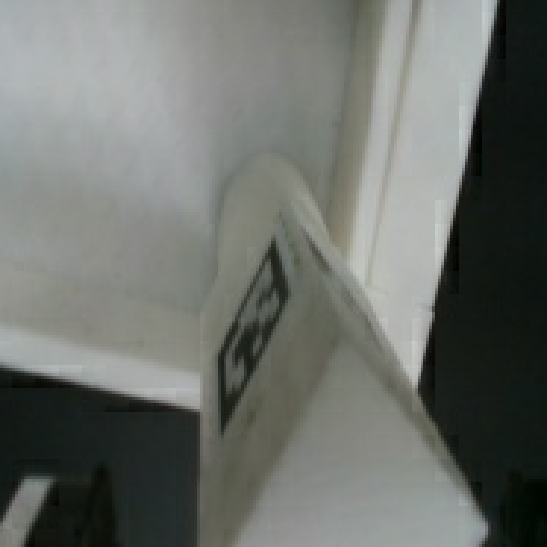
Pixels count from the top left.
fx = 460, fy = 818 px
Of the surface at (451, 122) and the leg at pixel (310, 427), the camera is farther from the surface at (451, 122).
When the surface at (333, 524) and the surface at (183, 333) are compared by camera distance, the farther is the surface at (183, 333).
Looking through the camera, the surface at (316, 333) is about 6.7 centimeters away.
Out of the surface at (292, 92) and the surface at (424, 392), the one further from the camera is the surface at (424, 392).
